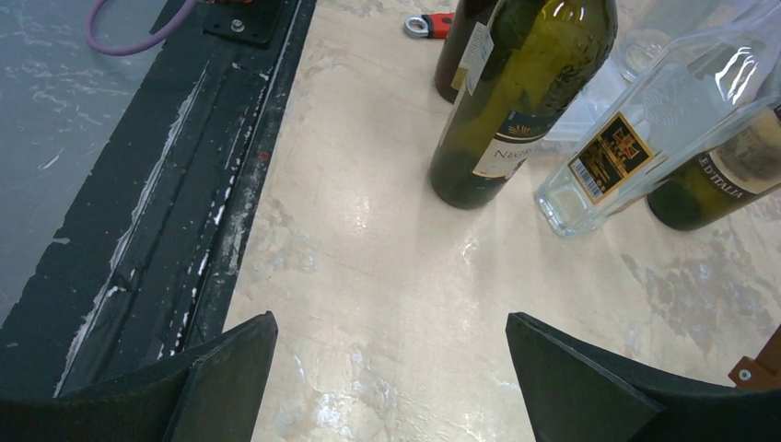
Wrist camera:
If the label at (613, 156) had to go to where the wine bottle at (451, 54) is, what would the move be in the camera's left/right, up/down and forward/back directions? Round it.
12 centimetres left; 12 centimetres up; 10 centimetres forward.
From what you can see, is the label narrow enough to fit between fingers opened to 3.2 centimetres?
No.
